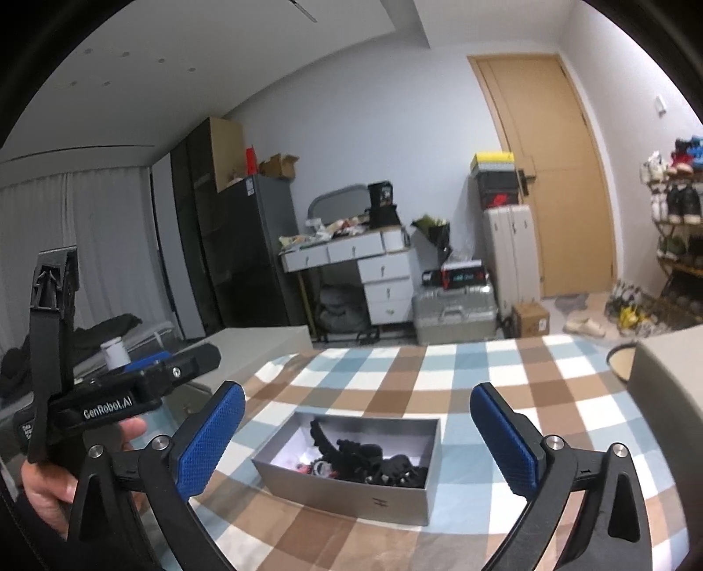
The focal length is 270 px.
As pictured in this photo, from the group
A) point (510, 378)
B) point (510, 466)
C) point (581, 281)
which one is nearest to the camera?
point (510, 466)

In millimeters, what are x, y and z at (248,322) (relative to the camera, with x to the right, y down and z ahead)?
(-1021, 156, 2346)

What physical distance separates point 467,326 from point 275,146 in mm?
2349

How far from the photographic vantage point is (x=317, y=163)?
2155 millimetres

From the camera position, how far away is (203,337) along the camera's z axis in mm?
2731

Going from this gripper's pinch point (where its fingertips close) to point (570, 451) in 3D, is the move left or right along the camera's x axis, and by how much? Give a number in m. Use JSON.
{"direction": "right", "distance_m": 0.063}

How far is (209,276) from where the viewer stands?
243.7cm

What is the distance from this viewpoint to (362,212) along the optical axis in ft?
6.83

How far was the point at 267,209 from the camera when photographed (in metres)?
2.00

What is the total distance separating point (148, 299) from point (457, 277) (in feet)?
10.79

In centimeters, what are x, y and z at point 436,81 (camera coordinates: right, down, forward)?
(63.5, -183.5, 158.9)

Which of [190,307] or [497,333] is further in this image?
[190,307]

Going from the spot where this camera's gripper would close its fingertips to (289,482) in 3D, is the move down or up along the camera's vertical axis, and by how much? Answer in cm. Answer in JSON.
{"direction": "down", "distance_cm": 14.1}

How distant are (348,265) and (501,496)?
7.087ft

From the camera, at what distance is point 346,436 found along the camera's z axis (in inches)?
11.83

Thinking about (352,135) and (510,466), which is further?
(352,135)

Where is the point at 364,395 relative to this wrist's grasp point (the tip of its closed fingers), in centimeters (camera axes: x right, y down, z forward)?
(0.8, 11.8, 31.4)

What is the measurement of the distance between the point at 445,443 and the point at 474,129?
218.3 centimetres

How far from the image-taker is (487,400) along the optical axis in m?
0.09

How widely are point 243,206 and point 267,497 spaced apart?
217.9 cm

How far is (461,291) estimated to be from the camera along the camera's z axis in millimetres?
1378

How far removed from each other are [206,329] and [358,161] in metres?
2.37

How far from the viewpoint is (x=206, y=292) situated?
252.1 cm

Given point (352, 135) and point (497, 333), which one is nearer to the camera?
point (497, 333)

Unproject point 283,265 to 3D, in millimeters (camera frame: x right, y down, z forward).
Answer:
(-589, -307, 2048)

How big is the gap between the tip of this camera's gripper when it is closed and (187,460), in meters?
0.09

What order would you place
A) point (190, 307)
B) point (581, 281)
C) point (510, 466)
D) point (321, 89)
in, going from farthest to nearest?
1. point (190, 307)
2. point (321, 89)
3. point (581, 281)
4. point (510, 466)
